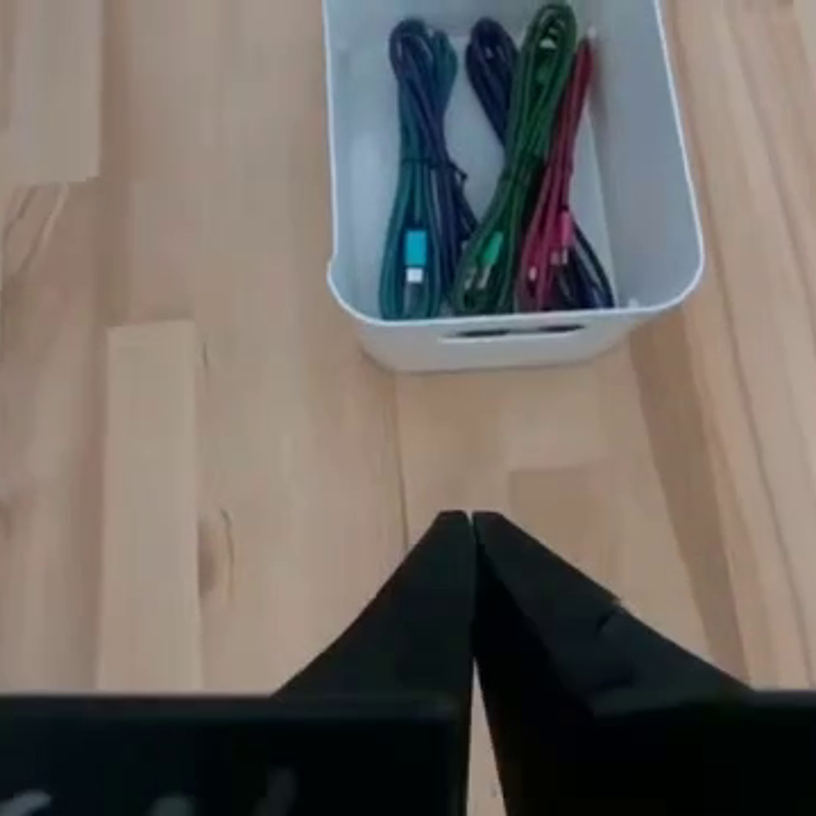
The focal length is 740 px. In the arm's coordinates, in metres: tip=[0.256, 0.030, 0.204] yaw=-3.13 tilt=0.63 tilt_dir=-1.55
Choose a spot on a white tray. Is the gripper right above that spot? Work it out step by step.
White tray: at (508, 341)
Where the gripper would land: (437, 590)
Gap right in the image ≈ 0.029 m
Gap up in the image ≈ 0.100 m
Image right, in the arm's axes = (cos(yaw), sin(yaw)) = (cos(-3.13), sin(-3.13)) = (-1.000, -0.012)
Image up, in the arm's axes = (-sin(yaw), cos(yaw)) = (0.012, -1.000)
Move = gap right × image right + gap up × image up = 0.029 × (-1.000, -0.012) + 0.100 × (0.012, -1.000) = (-0.028, -0.100) m
New position = tip + move = (0.256, 0.030) + (-0.028, -0.100) = (0.228, -0.070) m
Distance to move = √((-0.028)² + (-0.100)²) = 0.104 m
Lined up (within 0.02 m)? 0.104 ≥ 0.02, so no
